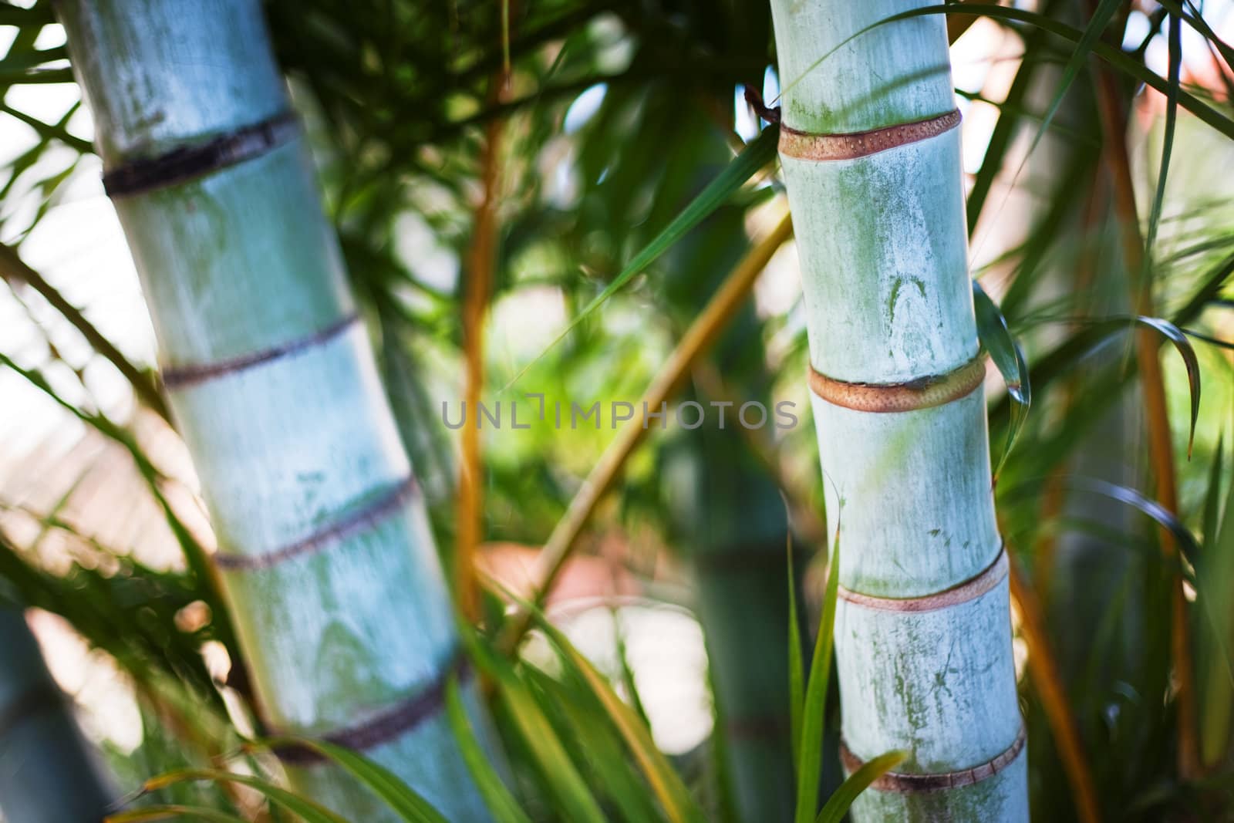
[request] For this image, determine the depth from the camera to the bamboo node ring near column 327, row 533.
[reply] About 51.2 centimeters.
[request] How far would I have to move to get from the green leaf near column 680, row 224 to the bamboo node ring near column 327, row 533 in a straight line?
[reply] About 21.0 centimeters.
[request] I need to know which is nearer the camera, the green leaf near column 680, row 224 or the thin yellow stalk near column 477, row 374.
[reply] The green leaf.
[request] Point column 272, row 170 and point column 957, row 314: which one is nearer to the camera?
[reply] Point column 957, row 314.
